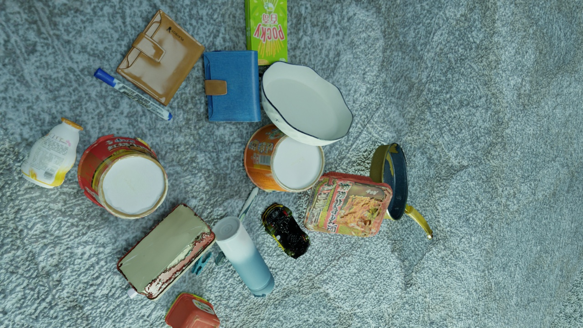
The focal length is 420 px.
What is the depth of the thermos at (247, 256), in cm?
89.5
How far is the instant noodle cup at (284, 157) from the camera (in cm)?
86.3
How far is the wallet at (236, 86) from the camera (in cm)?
78.5
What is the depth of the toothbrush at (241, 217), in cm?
90.3
